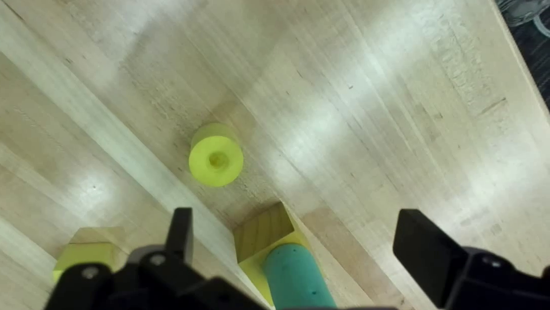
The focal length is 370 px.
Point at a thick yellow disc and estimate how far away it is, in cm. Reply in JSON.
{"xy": [215, 174], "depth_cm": 25.8}
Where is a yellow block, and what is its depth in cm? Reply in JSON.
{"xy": [264, 230], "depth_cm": 29.0}
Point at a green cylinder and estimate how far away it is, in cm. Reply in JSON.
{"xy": [298, 278], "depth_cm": 23.8}
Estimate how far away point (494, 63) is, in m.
0.278
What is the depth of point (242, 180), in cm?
30.3
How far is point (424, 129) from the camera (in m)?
0.295
